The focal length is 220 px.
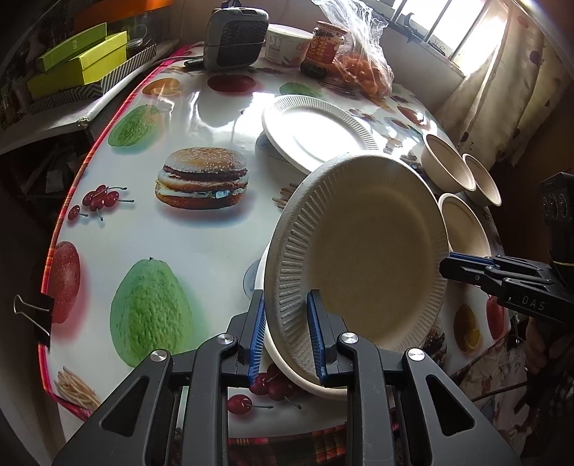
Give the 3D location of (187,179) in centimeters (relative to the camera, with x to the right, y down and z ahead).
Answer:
(-9.7, -6.1, 19.7)

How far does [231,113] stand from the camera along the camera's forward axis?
0.835 ft

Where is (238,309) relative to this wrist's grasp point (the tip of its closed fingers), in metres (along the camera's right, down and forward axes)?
(-0.036, 0.018, 0.030)

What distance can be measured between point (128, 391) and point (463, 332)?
1.086 ft

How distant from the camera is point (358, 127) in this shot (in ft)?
0.959

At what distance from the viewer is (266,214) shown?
0.202 meters

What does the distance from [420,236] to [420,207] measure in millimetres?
24

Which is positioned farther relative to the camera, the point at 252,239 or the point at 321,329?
the point at 252,239

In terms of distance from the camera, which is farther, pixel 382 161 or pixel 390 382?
pixel 382 161

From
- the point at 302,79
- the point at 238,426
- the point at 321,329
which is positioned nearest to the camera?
the point at 321,329

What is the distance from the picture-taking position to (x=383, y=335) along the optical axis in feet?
0.488

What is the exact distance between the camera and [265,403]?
0.133 meters

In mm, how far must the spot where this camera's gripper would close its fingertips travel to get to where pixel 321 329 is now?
46

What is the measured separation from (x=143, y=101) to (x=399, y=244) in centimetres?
37.8

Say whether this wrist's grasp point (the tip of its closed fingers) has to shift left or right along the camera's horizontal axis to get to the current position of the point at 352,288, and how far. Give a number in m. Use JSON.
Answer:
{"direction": "right", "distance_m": 0.045}

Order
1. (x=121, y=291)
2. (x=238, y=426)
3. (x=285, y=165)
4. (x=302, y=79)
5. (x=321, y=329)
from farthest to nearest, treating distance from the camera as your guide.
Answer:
(x=302, y=79) > (x=285, y=165) > (x=121, y=291) > (x=238, y=426) > (x=321, y=329)

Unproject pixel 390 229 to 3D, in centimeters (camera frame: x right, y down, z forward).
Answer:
(8.0, -0.9, 15.4)

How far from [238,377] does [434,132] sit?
62.8 centimetres

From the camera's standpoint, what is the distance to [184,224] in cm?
17.8

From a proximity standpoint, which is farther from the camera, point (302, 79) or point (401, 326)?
point (302, 79)

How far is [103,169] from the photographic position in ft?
0.574

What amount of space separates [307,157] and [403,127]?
0.308 meters

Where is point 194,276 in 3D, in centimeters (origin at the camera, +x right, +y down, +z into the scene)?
(-7.2, 2.9, 16.3)

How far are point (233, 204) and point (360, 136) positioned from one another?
0.721 feet

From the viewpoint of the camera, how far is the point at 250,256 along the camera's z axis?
18.2 cm

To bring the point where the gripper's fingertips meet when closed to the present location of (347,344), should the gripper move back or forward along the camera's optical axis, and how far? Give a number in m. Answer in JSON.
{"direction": "back", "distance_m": 0.055}

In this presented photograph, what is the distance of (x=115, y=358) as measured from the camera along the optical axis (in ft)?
0.380
